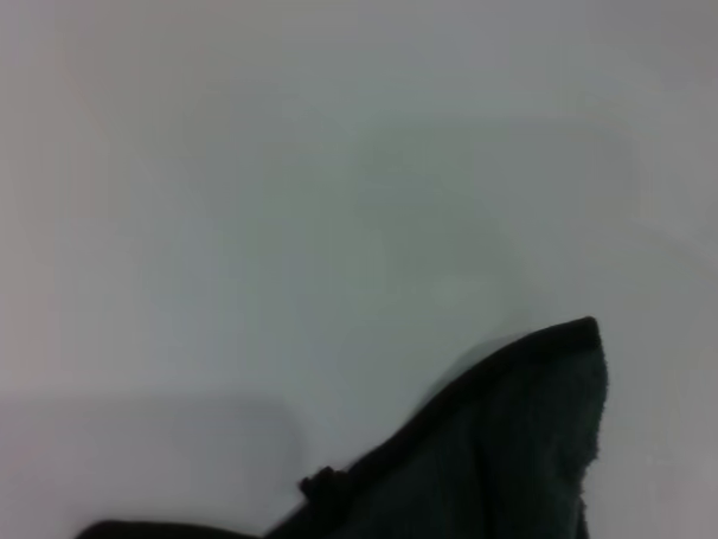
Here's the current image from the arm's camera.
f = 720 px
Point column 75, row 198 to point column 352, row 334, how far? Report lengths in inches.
About 3.6in.
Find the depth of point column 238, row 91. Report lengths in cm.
About 24.1cm.
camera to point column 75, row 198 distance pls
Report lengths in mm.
About 211mm.
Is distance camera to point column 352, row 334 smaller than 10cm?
No.
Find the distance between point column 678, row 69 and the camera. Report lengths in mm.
About 299mm.
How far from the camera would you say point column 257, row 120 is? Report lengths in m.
About 0.238m.
